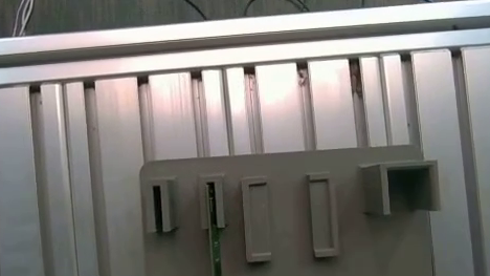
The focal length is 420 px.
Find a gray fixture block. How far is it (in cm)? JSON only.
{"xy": [397, 187], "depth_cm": 30.2}
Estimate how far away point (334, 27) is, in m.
0.311
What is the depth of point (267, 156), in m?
0.300
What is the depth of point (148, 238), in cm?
29.6
